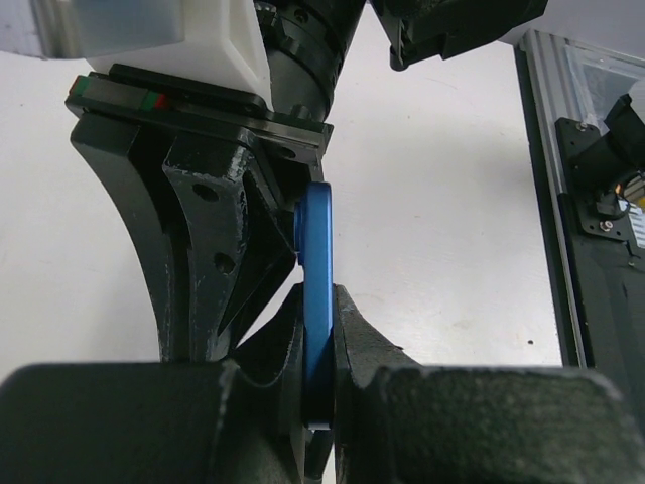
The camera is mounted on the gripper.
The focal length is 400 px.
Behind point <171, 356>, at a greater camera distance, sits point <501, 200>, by 34cm.
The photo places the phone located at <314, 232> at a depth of 11cm.
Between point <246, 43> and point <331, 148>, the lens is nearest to point <246, 43>.
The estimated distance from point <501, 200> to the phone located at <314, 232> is 46cm.
